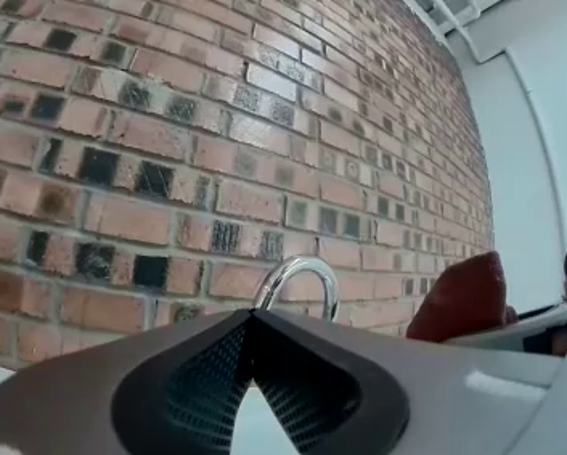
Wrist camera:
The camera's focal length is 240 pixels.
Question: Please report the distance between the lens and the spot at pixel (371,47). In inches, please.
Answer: Somewhere near 25 inches.

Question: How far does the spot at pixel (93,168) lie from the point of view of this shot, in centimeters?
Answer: 25 centimeters or so.

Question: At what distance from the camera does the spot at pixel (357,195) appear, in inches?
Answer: It's 20 inches away.

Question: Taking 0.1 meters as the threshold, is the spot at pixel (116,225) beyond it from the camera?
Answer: Yes.

